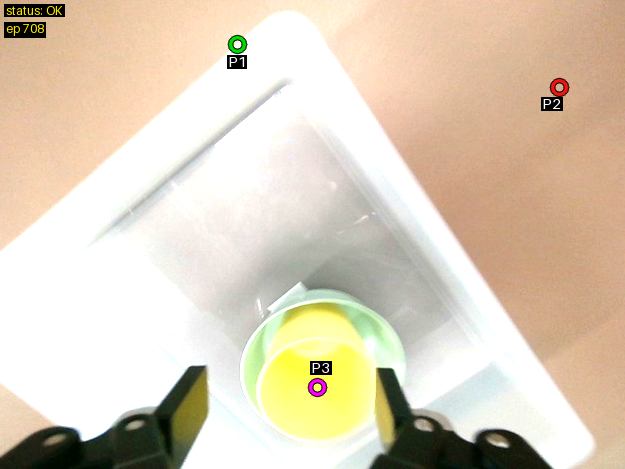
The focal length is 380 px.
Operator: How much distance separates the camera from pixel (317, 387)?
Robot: roughly 28.0 centimeters
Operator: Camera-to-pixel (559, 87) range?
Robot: roughly 28.0 centimeters
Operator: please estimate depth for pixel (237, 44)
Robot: roughly 26.2 centimeters
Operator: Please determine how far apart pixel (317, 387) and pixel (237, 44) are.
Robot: roughly 25.2 centimeters
